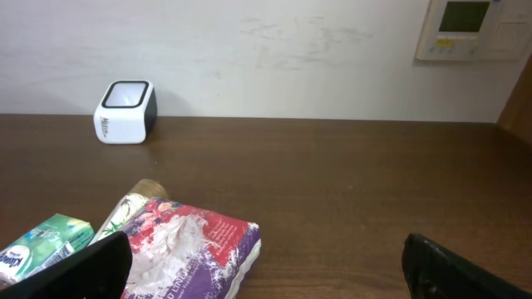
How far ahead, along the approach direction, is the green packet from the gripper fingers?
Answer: About 0.140 m.
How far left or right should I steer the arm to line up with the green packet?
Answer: That's 0.207 m to the left.
